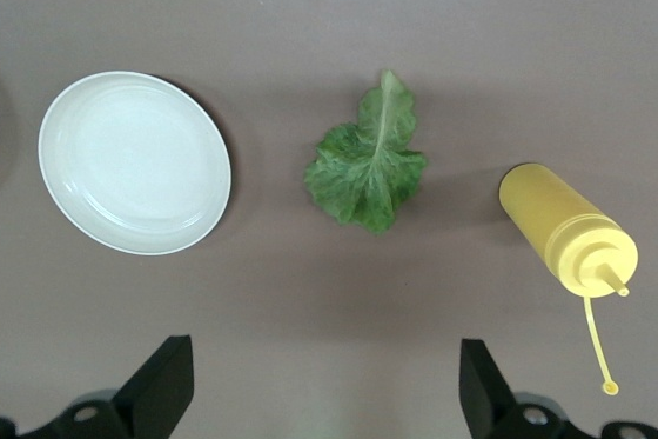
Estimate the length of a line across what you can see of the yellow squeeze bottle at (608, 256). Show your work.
True span ~ 6.1 cm
Edges: (561, 283), (634, 242)
Span in pixels = sqrt((634 - 561)**2 + (283 - 242)**2) = 84 px
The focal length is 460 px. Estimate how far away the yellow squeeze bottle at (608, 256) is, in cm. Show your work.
Depth = focal length * true span / span in pixels = 460 * 6.1 / 84 = 33.4 cm
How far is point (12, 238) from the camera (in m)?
0.52
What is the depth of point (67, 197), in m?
0.49
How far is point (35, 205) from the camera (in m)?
0.51
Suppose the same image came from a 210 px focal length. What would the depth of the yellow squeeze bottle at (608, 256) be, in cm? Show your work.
Depth = focal length * true span / span in pixels = 210 * 6.1 / 84 = 15.2 cm
